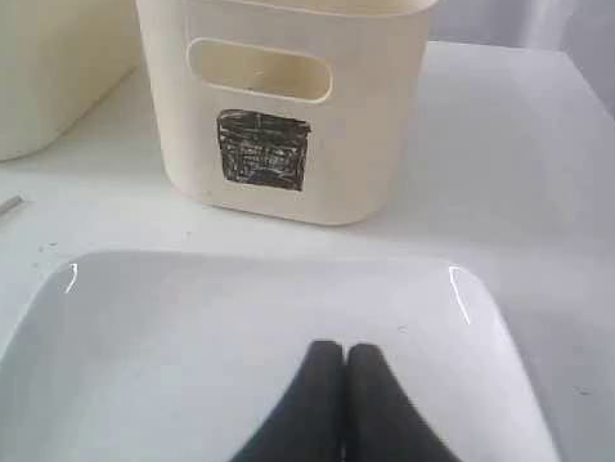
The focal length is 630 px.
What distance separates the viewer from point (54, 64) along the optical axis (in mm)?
482

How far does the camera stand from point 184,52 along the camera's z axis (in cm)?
35.4

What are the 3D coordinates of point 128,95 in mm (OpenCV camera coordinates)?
(-163, -123, 588)

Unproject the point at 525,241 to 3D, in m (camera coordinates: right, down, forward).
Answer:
(0.149, 0.007, 0.426)

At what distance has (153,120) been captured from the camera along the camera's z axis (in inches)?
21.69

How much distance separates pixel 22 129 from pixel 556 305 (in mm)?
390

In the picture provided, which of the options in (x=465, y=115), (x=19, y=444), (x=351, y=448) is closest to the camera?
(x=351, y=448)

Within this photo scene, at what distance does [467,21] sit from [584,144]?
10.98 inches

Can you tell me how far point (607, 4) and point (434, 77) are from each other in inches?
10.25

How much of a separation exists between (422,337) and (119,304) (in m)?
0.17

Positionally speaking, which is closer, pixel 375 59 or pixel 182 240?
pixel 375 59

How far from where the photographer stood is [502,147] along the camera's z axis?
20.80 inches

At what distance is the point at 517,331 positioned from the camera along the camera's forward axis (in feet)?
1.18

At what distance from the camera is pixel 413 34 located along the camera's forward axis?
33.6 cm

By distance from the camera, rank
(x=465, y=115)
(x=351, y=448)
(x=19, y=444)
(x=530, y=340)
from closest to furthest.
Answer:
1. (x=351, y=448)
2. (x=19, y=444)
3. (x=530, y=340)
4. (x=465, y=115)

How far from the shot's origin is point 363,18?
313mm

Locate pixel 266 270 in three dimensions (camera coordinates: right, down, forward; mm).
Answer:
(-24, 24, 378)

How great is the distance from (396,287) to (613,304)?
0.13 meters

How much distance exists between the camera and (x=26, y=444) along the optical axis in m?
0.29

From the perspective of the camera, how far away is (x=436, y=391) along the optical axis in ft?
1.04

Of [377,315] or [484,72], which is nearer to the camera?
[377,315]

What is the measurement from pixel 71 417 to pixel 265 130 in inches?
7.29

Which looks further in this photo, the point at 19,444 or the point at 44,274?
the point at 44,274
